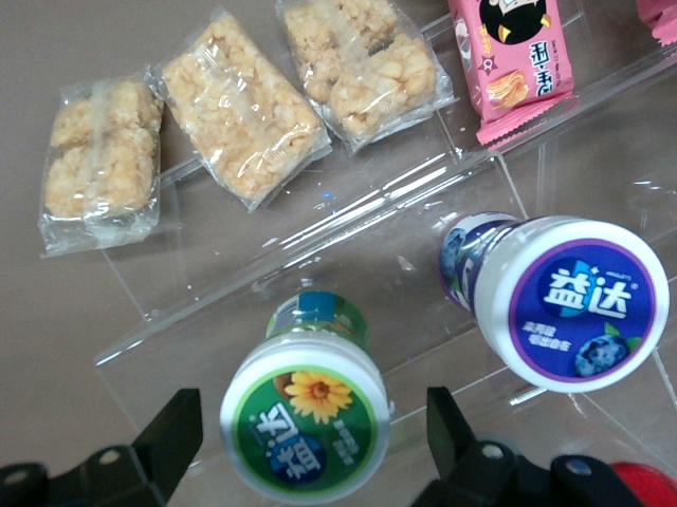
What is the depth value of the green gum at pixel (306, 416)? ~126 mm
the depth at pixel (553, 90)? ~215 mm
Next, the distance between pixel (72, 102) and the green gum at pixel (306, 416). ~256 mm
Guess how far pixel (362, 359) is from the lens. ~132 mm
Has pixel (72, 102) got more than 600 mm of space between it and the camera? no
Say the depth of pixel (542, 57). ~209 mm
